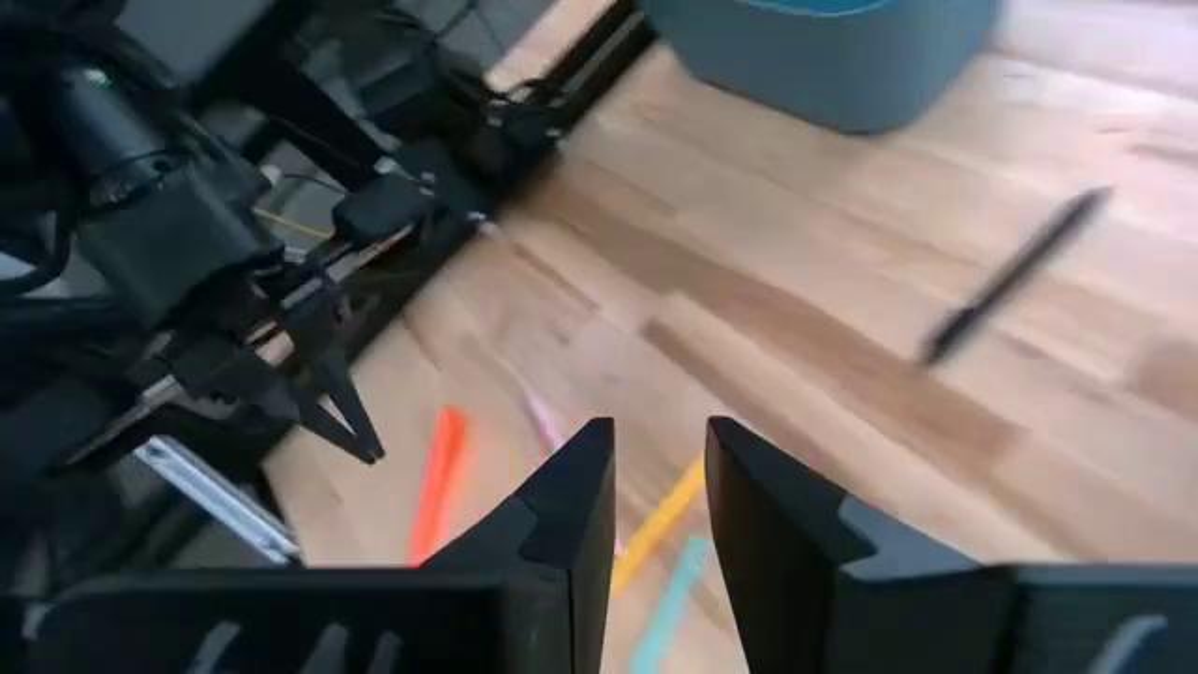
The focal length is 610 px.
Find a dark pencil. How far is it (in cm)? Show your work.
Location: (1079, 212)
Edge pixels: (922, 362), (1102, 188)
Apparent size = sqrt((1102 - 922)^2 + (362 - 188)^2) = 250 px
Real size: about 14.7 cm
Depth = focal length * real size / apparent size = 610 * 14.7 / 250 = 35.9 cm
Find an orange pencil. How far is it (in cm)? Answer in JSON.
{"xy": [452, 420], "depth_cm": 48.3}
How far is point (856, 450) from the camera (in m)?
0.345
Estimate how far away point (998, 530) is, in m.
0.299
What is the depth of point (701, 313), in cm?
43.2
